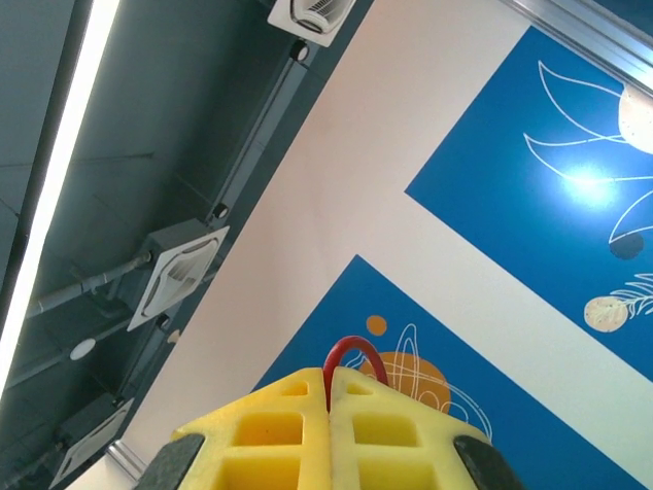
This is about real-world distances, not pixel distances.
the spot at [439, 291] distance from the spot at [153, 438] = 30.7in.
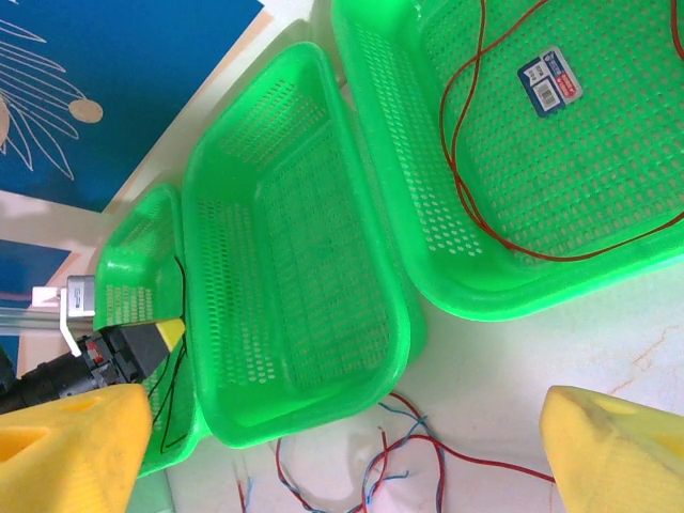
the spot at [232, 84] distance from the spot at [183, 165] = 6.2in.
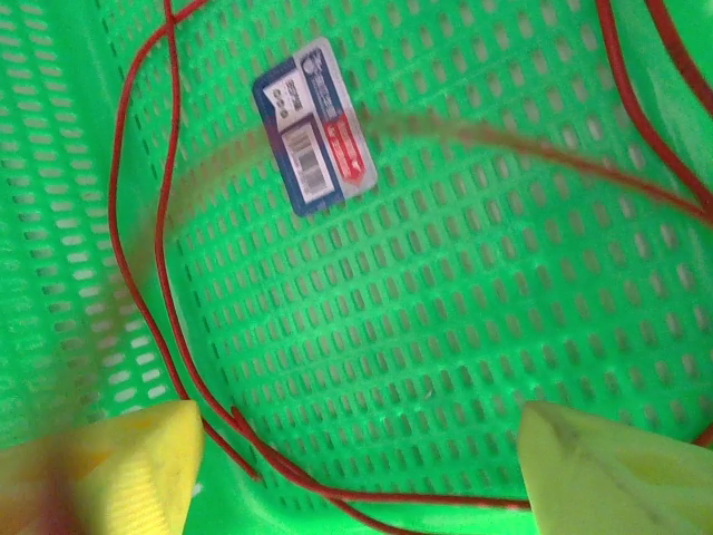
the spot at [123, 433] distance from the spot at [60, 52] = 7.2in.
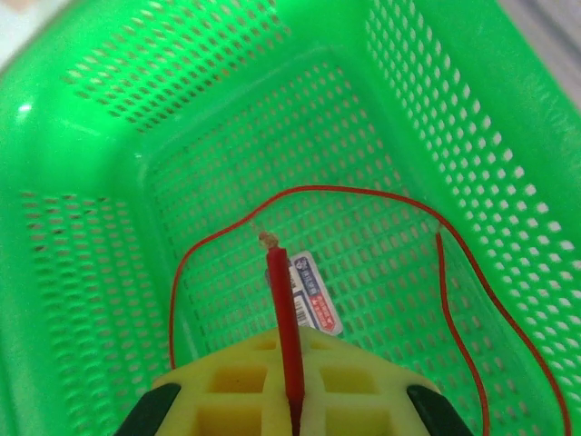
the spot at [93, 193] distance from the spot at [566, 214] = 10.2in.
